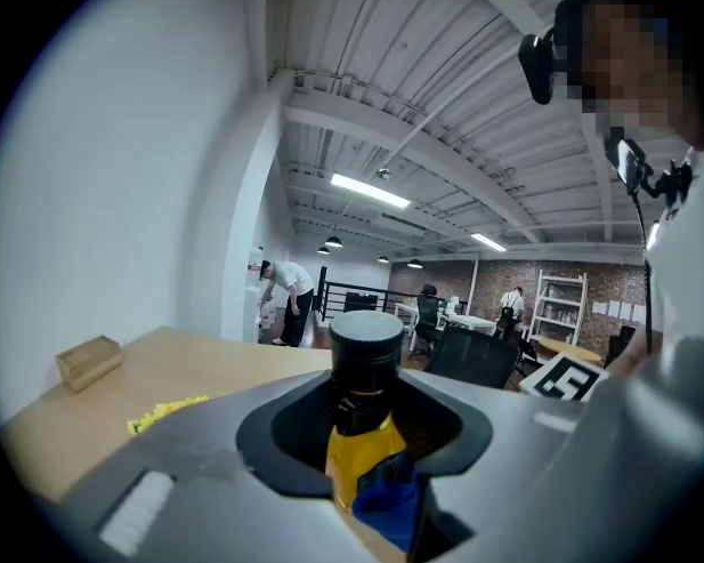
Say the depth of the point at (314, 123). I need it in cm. approx. 136.0 cm
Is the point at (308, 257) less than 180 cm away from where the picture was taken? no
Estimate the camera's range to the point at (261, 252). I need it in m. approx. 1.879 m
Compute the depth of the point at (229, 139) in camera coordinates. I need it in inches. approx. 35.2 in
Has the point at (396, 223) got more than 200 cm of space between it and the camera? yes
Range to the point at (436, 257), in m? approx. 5.226 m
